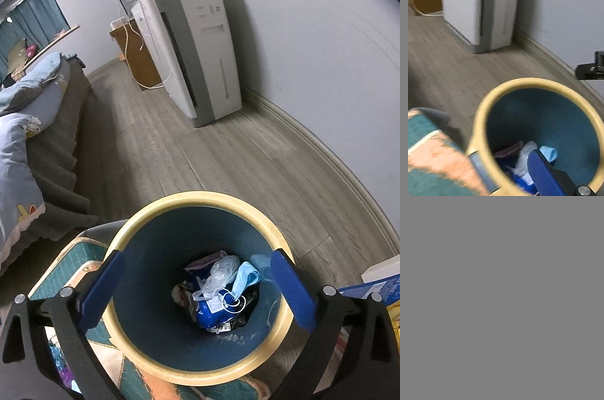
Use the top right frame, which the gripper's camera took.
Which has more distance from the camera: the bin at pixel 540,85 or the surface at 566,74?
surface at 566,74
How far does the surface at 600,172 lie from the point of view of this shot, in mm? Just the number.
265
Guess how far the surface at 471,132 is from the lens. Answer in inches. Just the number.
22.5
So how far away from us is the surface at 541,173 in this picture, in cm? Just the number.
9.8
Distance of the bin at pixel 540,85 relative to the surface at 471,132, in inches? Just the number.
11.6
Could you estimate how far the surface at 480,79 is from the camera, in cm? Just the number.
74.4
